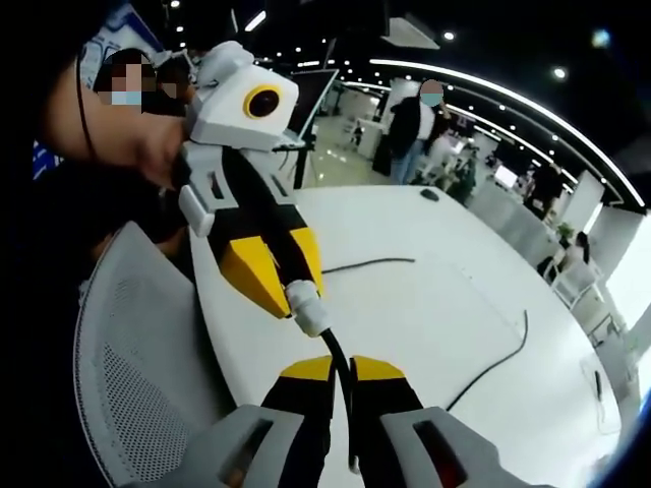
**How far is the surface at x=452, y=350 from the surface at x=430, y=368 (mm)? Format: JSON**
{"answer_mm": 69}

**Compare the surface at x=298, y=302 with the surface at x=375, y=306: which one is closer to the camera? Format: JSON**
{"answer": "surface at x=298, y=302"}

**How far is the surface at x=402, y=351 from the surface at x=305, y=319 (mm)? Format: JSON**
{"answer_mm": 271}

